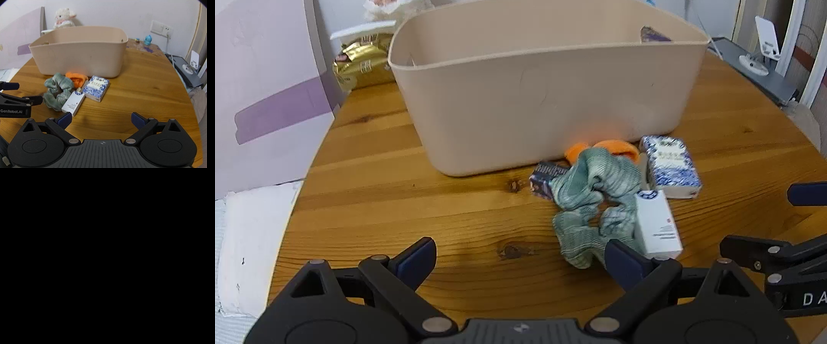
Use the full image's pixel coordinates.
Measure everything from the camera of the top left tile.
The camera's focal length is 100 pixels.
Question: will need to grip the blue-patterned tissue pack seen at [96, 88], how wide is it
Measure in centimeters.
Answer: 5.1 cm, roughly.

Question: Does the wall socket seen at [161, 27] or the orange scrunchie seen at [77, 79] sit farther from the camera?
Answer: The wall socket sits farther back.

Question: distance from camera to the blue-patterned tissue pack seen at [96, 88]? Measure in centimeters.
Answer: Around 23.7 cm.

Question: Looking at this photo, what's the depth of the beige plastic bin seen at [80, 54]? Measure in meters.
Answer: Estimated at 0.216 m.

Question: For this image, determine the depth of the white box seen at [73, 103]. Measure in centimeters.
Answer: Somewhere near 21.2 cm.

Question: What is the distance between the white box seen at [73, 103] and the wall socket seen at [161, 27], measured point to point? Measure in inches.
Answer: Best guess: 28.5 in.

